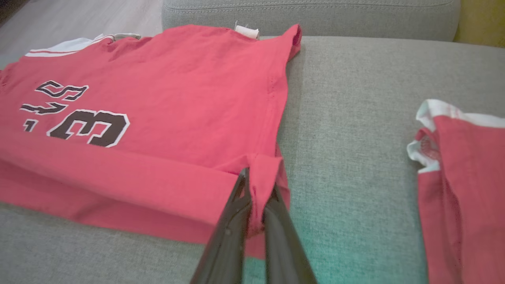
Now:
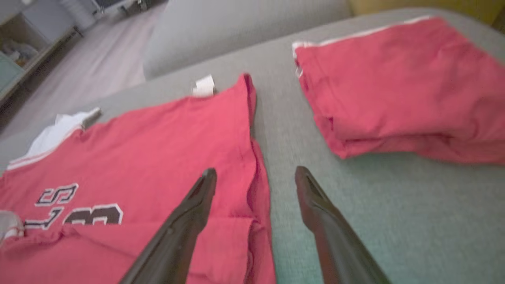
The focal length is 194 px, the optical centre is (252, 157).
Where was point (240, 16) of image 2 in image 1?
out of view
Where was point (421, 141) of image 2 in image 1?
out of view
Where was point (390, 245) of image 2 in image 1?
out of view
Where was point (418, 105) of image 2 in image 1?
out of view
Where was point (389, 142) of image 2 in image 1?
out of view
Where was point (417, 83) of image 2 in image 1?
out of view
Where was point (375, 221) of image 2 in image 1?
out of view
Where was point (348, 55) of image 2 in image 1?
out of view
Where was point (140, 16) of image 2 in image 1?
out of view
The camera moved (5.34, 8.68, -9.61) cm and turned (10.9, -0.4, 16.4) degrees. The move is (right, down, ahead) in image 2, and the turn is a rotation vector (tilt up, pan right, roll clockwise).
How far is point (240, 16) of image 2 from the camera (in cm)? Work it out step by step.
Same point in image 1: out of view, so can't triangulate
Depth by eye ≈ 45.2 cm
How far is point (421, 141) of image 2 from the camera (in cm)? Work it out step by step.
Same point in image 1: out of view, so can't triangulate
Depth by eye ≈ 13.4 cm
